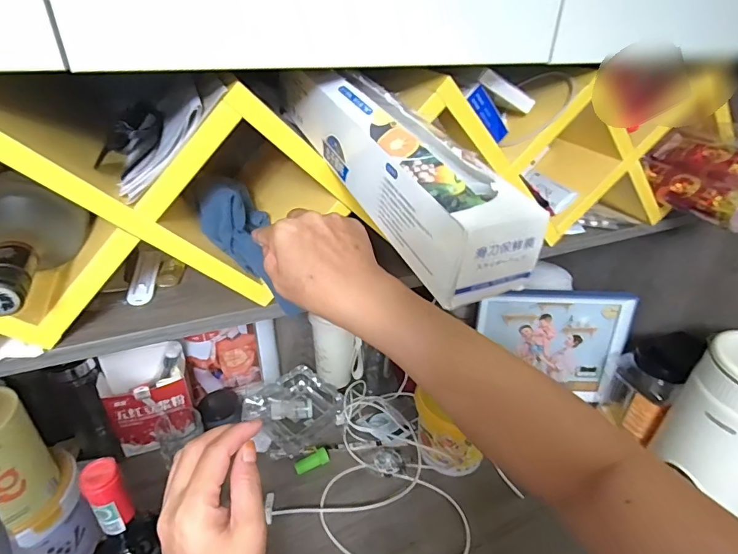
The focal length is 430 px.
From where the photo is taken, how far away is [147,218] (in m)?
0.35

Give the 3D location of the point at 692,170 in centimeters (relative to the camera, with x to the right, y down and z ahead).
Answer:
(43.5, -14.3, 58.1)

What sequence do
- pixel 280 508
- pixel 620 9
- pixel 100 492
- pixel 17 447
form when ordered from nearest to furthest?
pixel 100 492 < pixel 17 447 < pixel 280 508 < pixel 620 9

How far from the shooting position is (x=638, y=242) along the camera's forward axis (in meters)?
0.76

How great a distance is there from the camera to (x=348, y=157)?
0.34 m

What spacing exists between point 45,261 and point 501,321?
2.194ft

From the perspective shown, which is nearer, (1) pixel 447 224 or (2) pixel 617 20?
(1) pixel 447 224

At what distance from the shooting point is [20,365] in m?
0.36

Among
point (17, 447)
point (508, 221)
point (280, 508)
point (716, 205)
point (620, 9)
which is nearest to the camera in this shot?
point (508, 221)

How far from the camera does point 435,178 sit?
248 mm

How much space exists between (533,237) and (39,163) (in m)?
0.33

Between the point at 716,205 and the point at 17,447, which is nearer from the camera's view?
the point at 17,447

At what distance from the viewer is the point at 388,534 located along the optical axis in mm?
618

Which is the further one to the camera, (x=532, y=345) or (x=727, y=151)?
(x=532, y=345)

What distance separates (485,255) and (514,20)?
30.0 centimetres

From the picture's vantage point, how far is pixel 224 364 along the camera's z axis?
30.87 inches

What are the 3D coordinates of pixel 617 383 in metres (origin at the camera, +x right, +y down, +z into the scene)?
(0.451, 0.193, 0.783)

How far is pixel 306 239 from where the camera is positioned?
1.060 ft

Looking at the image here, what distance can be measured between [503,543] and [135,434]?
1.900 ft

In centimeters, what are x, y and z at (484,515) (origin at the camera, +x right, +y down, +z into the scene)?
(16.9, 34.8, 63.1)

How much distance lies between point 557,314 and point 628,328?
0.13 m

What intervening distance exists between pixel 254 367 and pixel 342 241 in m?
0.56

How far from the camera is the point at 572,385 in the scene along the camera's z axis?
2.799ft
